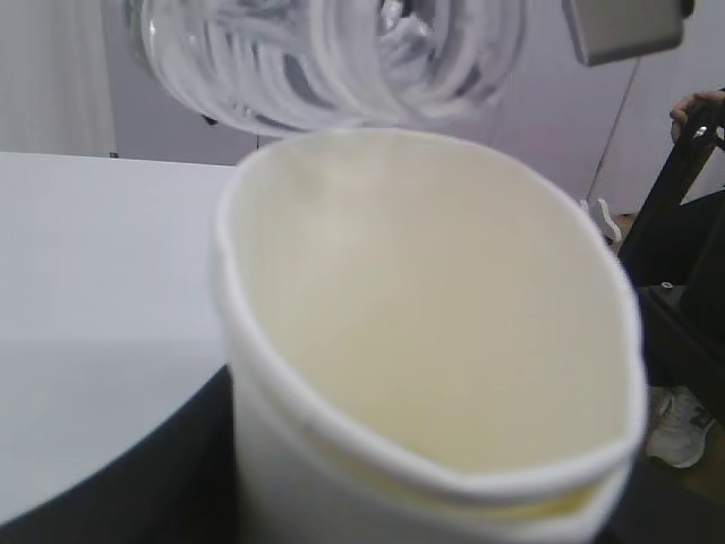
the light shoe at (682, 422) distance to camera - 1.183 meters
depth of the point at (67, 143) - 1.235 meters
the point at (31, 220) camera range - 0.398 meters
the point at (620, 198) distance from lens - 2.004 meters
